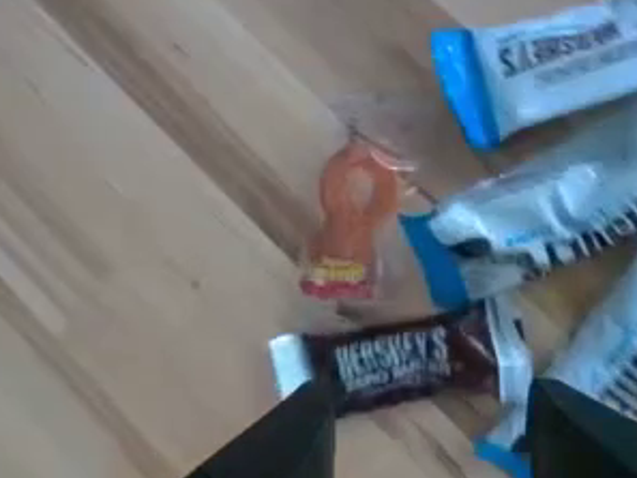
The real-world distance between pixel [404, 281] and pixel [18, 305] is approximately 0.150 metres.
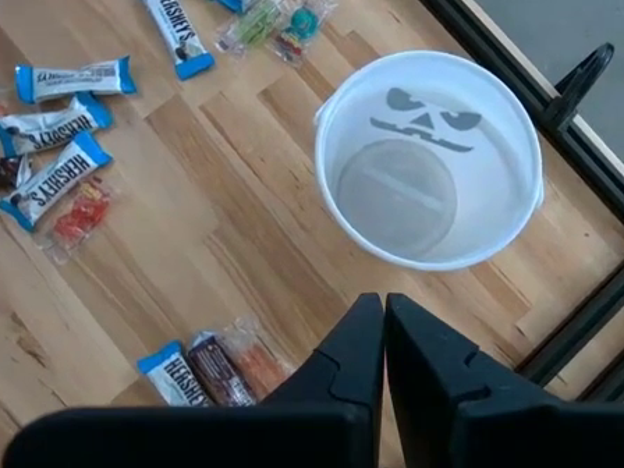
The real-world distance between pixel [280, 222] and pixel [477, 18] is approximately 0.266 metres.
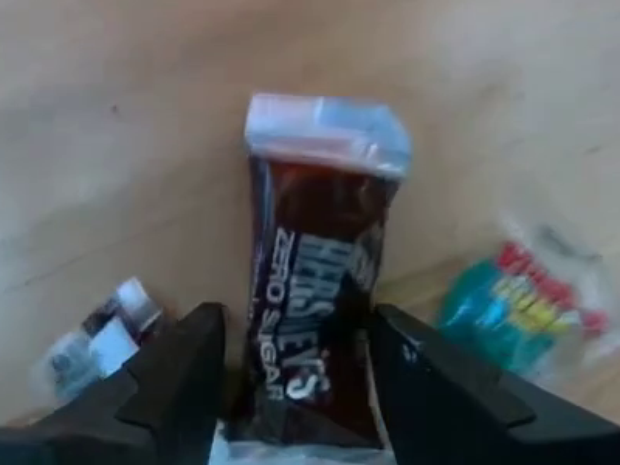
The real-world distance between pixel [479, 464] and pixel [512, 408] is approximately 0.008 metres.
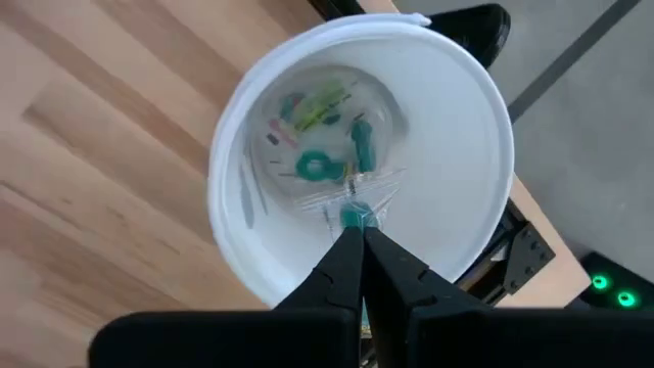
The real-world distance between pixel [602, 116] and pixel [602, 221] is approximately 0.556 metres.
